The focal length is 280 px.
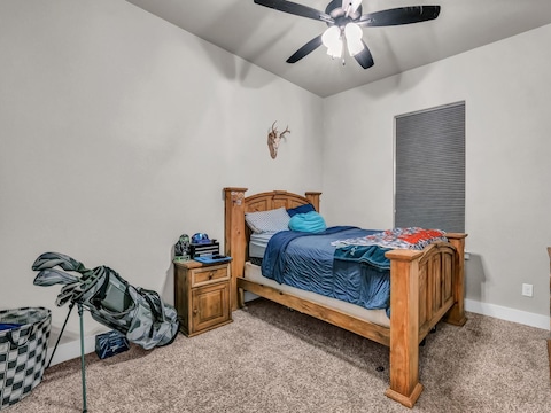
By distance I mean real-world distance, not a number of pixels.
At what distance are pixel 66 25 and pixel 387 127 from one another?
3.40 metres

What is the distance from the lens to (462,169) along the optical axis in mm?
2961

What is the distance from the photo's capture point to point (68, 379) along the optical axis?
83.4 inches

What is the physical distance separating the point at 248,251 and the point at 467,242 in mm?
2528

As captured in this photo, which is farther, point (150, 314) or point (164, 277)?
point (164, 277)

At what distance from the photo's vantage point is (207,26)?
114 inches

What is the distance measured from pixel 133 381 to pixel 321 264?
5.06ft

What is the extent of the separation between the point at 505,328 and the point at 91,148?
4051mm

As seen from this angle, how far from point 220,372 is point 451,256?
88.6 inches

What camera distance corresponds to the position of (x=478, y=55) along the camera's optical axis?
2.80m

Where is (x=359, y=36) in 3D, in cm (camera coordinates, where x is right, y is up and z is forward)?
(63, 126, 200)

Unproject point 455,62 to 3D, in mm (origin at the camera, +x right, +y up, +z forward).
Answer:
(2073, 1652, 2970)

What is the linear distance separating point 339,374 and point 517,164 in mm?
2658

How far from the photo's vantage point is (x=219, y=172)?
3.28 metres

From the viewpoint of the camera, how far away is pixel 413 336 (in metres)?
1.64

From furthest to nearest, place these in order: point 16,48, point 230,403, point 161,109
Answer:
1. point 161,109
2. point 16,48
3. point 230,403

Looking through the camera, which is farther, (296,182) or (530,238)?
(296,182)

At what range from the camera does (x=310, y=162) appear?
14.1ft

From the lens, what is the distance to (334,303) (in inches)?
86.7

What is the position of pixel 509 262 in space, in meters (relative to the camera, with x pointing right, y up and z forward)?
(2.44, -0.58, 2.62)

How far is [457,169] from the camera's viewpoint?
3.00 meters

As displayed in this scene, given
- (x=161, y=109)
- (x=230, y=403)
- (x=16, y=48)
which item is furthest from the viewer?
(x=161, y=109)

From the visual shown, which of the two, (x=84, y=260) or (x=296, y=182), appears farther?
(x=296, y=182)
